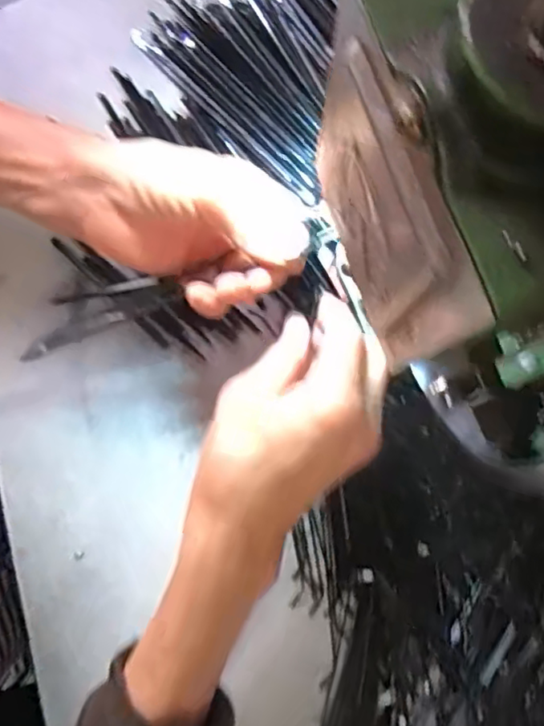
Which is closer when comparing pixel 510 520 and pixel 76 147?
pixel 76 147

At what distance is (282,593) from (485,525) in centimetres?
11.9

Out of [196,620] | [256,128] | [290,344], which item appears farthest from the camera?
[256,128]

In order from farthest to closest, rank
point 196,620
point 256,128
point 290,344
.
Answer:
point 256,128 > point 290,344 > point 196,620

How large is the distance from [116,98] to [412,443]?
0.290 m

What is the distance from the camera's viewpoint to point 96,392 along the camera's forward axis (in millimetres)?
382

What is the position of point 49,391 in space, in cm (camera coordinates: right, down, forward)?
(-12.0, 0.7, 38.2)

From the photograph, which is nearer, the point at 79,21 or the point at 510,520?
the point at 510,520

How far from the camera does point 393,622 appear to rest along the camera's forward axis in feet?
1.196

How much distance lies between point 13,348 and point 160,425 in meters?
0.097

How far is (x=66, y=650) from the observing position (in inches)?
14.80

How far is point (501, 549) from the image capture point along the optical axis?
346 mm

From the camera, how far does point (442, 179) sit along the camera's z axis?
11.6 cm

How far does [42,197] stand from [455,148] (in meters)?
0.251

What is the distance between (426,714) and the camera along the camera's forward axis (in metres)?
0.363

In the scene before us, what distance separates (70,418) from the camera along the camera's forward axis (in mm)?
381

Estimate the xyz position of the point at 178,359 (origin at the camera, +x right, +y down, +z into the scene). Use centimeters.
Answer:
(-5.1, -1.0, 38.5)

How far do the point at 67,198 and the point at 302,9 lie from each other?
0.211 metres

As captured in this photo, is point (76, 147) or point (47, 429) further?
point (47, 429)

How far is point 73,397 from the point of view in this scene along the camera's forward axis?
38.2cm

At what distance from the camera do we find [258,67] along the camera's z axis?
0.375 m

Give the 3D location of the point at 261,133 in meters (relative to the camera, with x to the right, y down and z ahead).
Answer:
(-0.005, -0.152, 0.374)

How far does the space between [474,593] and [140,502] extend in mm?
189
